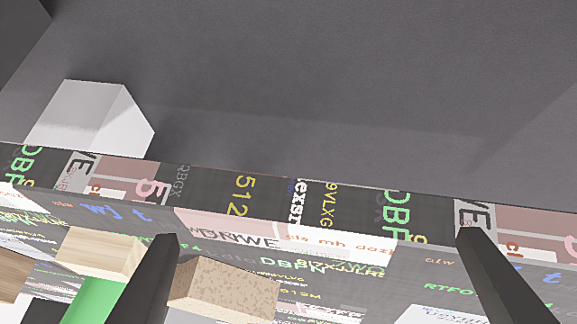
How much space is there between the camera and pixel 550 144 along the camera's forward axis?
1482 mm

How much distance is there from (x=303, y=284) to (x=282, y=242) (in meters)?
0.09

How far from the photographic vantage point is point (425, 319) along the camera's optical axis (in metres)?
0.32

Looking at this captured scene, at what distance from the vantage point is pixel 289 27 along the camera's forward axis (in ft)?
4.05

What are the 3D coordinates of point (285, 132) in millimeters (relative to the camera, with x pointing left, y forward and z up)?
(14, 1750, 134)

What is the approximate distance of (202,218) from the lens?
20.6 centimetres

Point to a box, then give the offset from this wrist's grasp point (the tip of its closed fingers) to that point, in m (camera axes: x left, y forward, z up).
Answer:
(224,292), offset (0.056, 0.136, -0.065)

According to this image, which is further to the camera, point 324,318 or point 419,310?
point 324,318

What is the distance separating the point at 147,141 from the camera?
190.4 cm

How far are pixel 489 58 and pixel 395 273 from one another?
1.19m

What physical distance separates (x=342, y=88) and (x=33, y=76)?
4.596ft

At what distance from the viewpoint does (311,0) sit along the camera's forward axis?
113.6cm

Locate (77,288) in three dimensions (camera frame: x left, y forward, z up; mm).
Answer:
(320, 579, -192)

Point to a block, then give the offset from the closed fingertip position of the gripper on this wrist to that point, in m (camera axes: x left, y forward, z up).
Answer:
(101, 254), offset (0.137, 0.124, -0.036)

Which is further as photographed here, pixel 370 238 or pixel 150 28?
pixel 150 28

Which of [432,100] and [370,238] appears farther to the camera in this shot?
[432,100]

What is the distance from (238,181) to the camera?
0.21 m

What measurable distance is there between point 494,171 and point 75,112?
1.83 meters

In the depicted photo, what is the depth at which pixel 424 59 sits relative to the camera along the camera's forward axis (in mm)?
1246
